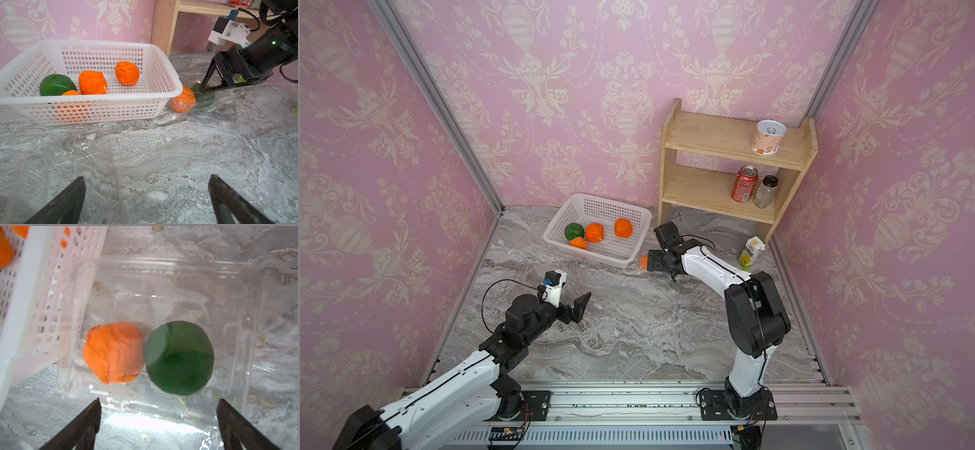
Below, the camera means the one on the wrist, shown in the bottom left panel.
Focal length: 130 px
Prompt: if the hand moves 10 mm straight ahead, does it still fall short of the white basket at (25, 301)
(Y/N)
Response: Y.

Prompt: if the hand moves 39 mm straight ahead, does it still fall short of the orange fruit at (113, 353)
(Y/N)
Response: Y.

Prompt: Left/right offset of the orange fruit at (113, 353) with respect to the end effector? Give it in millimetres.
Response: 47 mm to the left.

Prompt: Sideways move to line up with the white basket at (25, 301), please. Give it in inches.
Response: 3.5 in to the left.

